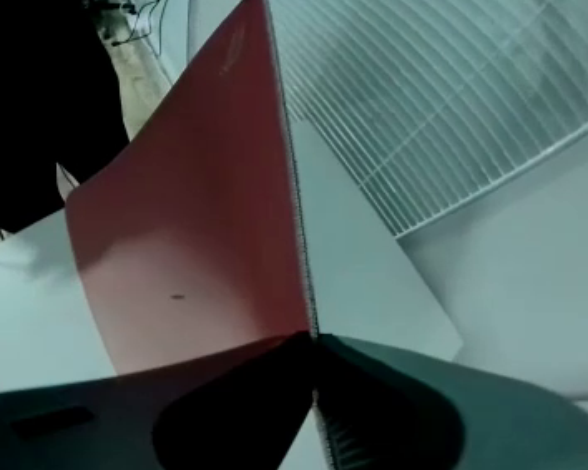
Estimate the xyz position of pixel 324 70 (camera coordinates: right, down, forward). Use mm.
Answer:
(64, -364, 482)

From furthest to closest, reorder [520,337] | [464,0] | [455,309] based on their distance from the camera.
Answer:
[455,309], [520,337], [464,0]

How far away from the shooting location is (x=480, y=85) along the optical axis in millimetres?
266

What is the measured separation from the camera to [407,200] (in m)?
0.488

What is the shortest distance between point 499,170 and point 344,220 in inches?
11.05

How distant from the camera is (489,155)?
1.014ft

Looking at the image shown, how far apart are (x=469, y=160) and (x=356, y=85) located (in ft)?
0.870

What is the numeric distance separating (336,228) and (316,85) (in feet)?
1.138

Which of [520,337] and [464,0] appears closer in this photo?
[464,0]

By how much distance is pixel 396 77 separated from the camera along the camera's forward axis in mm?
368

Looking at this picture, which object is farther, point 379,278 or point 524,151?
point 379,278

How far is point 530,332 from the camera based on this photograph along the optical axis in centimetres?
33.8

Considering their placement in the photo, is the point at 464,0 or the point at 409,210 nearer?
the point at 464,0

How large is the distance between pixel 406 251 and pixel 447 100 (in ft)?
1.054

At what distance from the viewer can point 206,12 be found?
0.691 m

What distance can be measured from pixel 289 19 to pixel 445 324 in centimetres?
78.3

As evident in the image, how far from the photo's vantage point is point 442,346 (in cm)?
44.5

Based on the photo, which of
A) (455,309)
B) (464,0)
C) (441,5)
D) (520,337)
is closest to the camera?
(464,0)

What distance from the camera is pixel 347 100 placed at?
1.573ft

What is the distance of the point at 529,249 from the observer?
29.3cm

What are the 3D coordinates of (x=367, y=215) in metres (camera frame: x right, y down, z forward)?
(0.149, -0.039, 0.488)

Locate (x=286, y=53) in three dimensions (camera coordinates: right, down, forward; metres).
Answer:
(-0.026, -0.458, 0.543)

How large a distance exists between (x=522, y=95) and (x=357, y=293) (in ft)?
1.315
